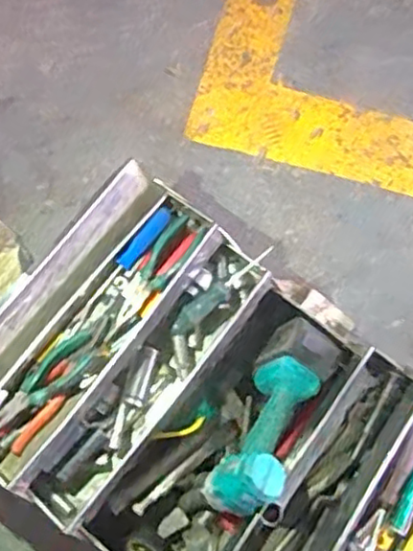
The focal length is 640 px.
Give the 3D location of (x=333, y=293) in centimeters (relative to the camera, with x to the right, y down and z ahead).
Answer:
(19.4, 2.5, 101.2)

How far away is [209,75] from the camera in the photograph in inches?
42.87

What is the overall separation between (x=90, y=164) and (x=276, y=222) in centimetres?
32.5

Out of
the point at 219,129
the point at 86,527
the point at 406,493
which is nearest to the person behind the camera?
the point at 406,493

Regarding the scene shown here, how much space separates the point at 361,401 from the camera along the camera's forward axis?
85.3 cm

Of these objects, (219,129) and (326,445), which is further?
(219,129)

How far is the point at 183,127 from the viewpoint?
1.07m

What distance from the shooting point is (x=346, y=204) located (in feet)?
3.42

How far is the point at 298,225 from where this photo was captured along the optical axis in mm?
1035

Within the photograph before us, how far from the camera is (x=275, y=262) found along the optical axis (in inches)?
40.17

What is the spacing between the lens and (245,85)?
3.549ft

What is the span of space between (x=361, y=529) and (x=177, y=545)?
26.4 cm

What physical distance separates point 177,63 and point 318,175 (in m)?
0.32

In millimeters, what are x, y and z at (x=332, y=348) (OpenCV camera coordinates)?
(164, 94, 878)

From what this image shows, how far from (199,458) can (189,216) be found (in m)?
0.34

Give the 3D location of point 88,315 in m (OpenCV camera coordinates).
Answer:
(-0.160, 0.052, 0.849)

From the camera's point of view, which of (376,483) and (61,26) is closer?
(376,483)

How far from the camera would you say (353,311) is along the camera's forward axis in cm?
100.5

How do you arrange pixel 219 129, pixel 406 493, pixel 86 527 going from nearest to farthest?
pixel 406 493 < pixel 86 527 < pixel 219 129

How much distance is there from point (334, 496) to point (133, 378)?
11.11 inches

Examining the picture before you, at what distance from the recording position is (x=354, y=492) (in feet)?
2.65

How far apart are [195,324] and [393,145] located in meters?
0.48
